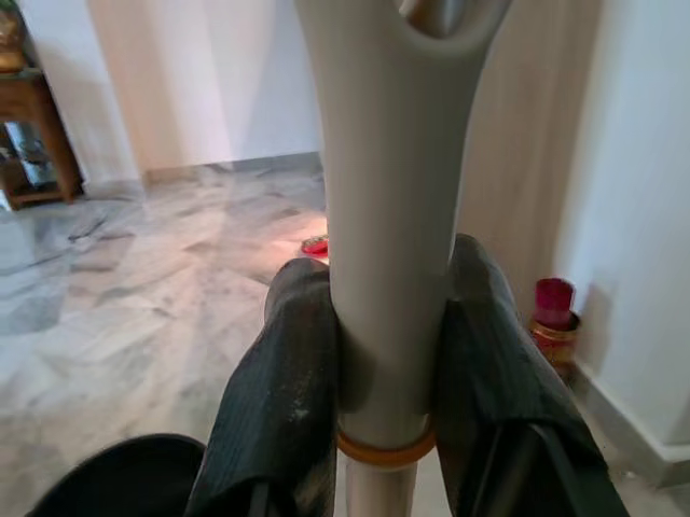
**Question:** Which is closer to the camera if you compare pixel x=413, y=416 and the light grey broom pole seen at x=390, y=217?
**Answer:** The light grey broom pole seen at x=390, y=217

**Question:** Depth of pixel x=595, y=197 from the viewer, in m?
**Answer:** 0.903 m

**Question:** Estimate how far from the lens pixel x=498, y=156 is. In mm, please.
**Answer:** 921 mm

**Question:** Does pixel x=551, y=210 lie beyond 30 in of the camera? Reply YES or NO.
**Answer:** YES

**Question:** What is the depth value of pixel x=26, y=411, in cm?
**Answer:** 112.3 cm

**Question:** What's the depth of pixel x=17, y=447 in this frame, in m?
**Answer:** 1.021 m

